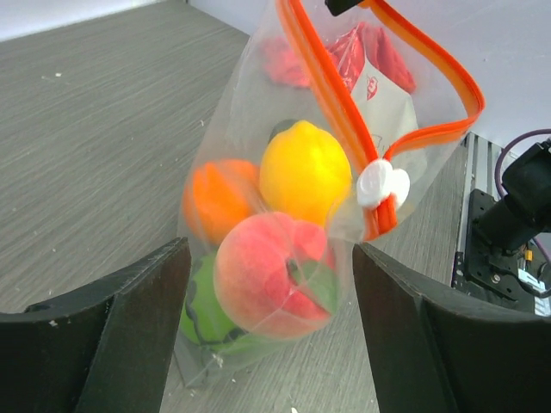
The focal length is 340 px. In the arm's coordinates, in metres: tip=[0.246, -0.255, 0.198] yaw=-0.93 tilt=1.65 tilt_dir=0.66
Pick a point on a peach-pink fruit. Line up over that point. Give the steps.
Peach-pink fruit: at (259, 294)
Going straight down, the gripper lands at: (244, 314)
Offset right in the picture ≈ 0.006 m
Offset up in the picture ≈ 0.006 m
Picture right, in the arm's axes = (cos(yaw), sin(yaw)) = (cos(-0.93), sin(-0.93)) = (0.598, -0.802)
Picture up, in the arm's axes = (-sin(yaw), cos(yaw)) = (0.802, 0.598)
Move = offset right × picture right + offset up × picture up = 0.006 × (0.598, -0.802) + 0.006 × (0.802, 0.598) = (0.008, -0.001) m
Target = tip + move = (0.246, -0.255) + (0.008, -0.001) = (0.254, -0.256) m
Distance to move = √(0.008² + (-0.001)²) = 0.008 m
Already lined up (within 0.02 m)? 0.008 < 0.02, so yes
